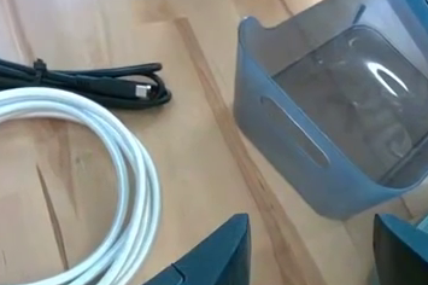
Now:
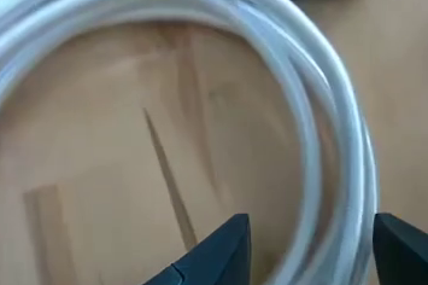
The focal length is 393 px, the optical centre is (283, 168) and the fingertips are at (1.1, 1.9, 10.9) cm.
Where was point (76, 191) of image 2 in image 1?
out of view
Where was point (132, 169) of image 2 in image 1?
[27, 197]
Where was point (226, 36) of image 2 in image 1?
[87, 128]
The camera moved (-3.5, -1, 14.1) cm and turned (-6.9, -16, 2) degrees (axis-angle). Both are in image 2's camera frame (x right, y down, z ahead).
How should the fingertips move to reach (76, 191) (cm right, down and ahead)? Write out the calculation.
Same point in image 1: out of view, so can't triangulate
Depth by eye ≈ 12.2 cm
Right of the camera = (x - centre x) · depth / focal length = (76 - 283) · 12.2 / 393 = -6.4 cm
Down from the camera = (y - centre y) · depth / focal length = (191 - 168) · 12.2 / 393 = 0.7 cm
Offset = (right, down, depth) - fingertips = (-6.4, 0.7, 12.2) - (1.1, 1.9, 10.9) = (-7.5, -1.2, 1.3) cm
Would closing now pinch that exact spot? no
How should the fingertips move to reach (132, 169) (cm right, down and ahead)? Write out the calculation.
Same point in image 1: (27, 197)
Lens distortion: small, but the shift is too small to rely on once the turn is undone
Depth by eye ≈ 12.4 cm
Right of the camera = (x - centre x) · depth / focal length = (132 - 283) · 12.4 / 393 = -4.8 cm
Down from the camera = (y - centre y) · depth / focal length = (169 - 168) · 12.4 / 393 = 0.0 cm
Offset = (right, down, depth) - fingertips = (-4.8, 0.0, 12.4) - (1.1, 1.9, 10.9) = (-5.9, -1.9, 1.5) cm
Would closing now pinch that exact spot? no
